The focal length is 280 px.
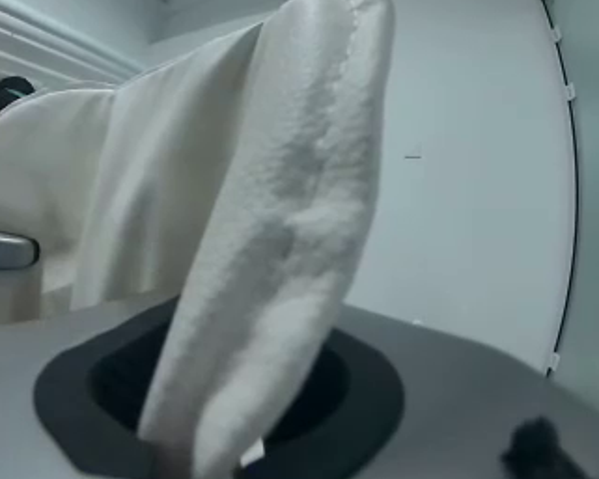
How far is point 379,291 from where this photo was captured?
1763 mm

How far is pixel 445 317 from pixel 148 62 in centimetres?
316.3

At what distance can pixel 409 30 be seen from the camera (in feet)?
4.813

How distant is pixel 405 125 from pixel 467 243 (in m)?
0.742

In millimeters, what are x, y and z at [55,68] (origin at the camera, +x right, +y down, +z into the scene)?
(-1883, -1244, 1360)

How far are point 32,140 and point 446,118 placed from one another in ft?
6.023

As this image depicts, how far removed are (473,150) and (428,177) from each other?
0.982ft

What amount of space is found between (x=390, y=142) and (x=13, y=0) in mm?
2476

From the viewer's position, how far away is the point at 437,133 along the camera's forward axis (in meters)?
1.542

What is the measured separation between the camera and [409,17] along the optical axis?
1.450 metres

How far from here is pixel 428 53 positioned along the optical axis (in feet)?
4.817

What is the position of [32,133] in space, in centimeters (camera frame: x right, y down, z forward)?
(-20.3, -6.9, 14.3)

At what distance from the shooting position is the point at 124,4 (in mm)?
1618

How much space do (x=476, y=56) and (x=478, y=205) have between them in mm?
858

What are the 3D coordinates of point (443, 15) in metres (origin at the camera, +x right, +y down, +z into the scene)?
(1.004, -1.282, 1.390)

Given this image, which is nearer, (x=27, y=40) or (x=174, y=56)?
(x=27, y=40)

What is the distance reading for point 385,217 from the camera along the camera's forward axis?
1.701 m

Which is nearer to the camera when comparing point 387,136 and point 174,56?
point 387,136

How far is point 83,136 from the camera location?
0.544 ft

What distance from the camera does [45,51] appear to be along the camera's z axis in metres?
1.193
